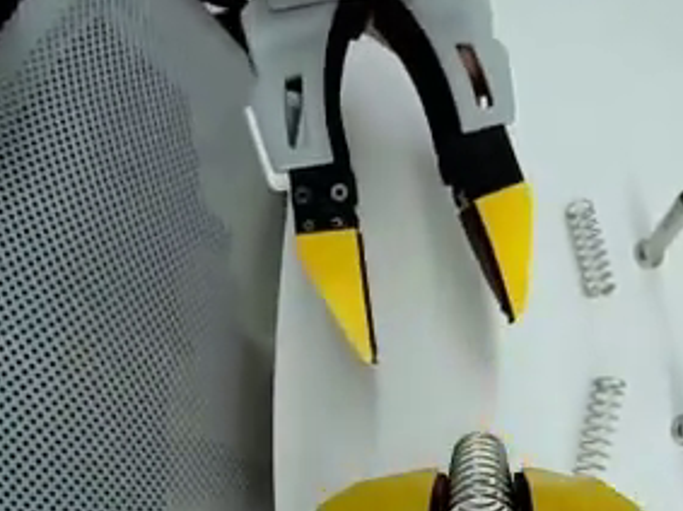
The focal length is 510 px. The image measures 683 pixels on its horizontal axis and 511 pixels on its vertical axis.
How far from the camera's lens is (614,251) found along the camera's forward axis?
0.246 metres

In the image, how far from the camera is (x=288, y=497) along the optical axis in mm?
225

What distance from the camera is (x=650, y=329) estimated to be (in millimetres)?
223

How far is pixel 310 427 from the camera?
238 mm

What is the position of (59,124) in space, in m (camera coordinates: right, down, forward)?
(-0.126, -0.055, 0.194)

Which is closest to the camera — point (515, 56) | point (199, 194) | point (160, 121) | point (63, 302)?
point (63, 302)

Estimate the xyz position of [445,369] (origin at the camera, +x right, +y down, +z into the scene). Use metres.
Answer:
(0.048, 0.055, 0.237)

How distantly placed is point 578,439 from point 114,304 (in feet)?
0.717

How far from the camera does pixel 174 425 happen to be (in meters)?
0.230

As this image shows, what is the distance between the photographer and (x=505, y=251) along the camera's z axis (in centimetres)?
17.0

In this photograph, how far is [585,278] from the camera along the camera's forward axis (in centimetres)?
24.1

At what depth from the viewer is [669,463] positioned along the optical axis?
0.629ft

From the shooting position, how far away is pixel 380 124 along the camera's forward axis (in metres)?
0.311

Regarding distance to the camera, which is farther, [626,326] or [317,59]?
[626,326]

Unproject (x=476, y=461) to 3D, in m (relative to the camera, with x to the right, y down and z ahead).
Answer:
(0.032, 0.052, 0.118)

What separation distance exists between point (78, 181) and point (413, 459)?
7.64 inches

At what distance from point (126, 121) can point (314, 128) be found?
0.374ft

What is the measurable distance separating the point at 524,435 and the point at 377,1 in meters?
0.197

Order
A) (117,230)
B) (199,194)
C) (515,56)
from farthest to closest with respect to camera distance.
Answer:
(515,56) → (199,194) → (117,230)

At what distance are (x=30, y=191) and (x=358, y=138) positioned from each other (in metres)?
0.194

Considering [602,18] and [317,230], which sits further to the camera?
[602,18]

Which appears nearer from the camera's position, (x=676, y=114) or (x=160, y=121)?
(x=160, y=121)

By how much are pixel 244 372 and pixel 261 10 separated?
19.3 centimetres
